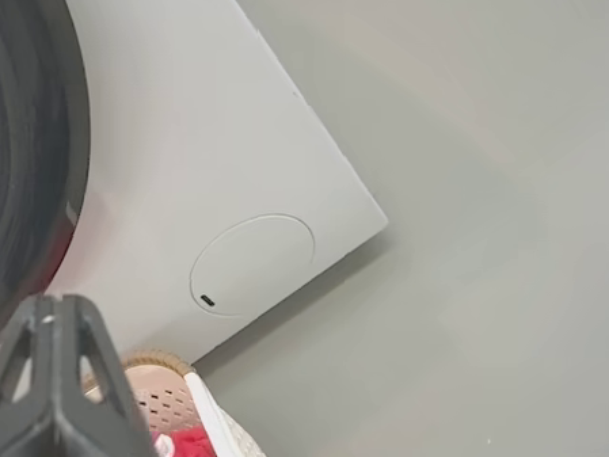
How far does the surface at (35, 278) lie from the point of view of this shot? Tell me briefly. From the viewpoint of this photo, the surface at (35, 278) is 45.9 centimetres away.
From the camera's viewpoint, is the surface at (244, 76) closer in than the surface at (345, 270)? Reply YES or NO. YES
Now find how far the surface at (488, 141) is from the surface at (35, 278). Tell me briefly. distance from the surface at (35, 278) to the surface at (488, 141) is roughly 43.1 centimetres
Depth estimate for the surface at (23, 94), please. Tell me briefly. Along the camera's viewing axis, the surface at (23, 94) is 39.6 centimetres out.
